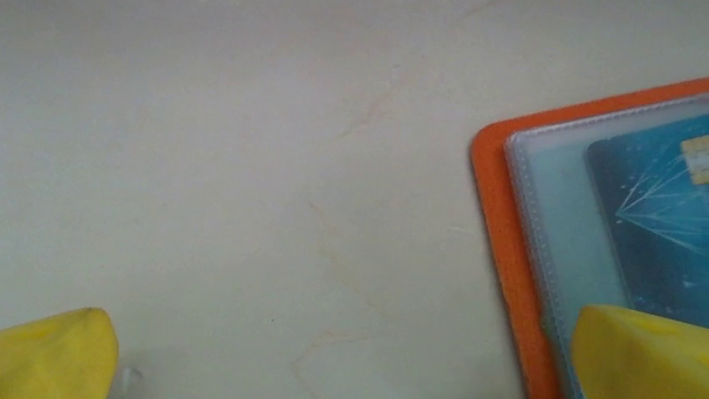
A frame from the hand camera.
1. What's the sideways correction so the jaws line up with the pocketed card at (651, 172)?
The side offset from the fingertips to the pocketed card at (651, 172) works out to 7.7 centimetres to the right.
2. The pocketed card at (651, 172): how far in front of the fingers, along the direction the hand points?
The fingertips would come level with the pocketed card at (651, 172) after a forward move of 3.3 centimetres.
